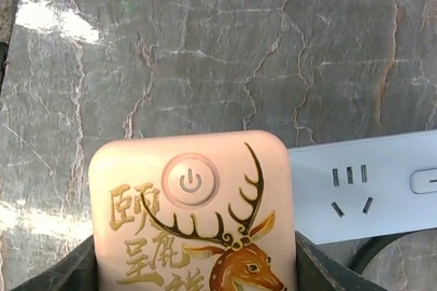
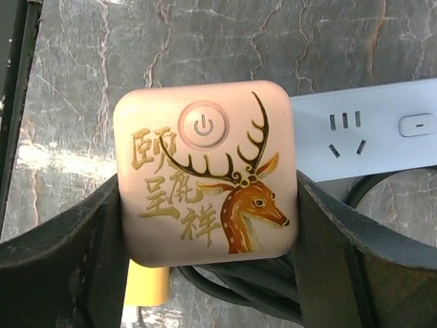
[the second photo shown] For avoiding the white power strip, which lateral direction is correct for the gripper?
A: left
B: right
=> A: left
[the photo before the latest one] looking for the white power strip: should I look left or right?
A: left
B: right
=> B: right
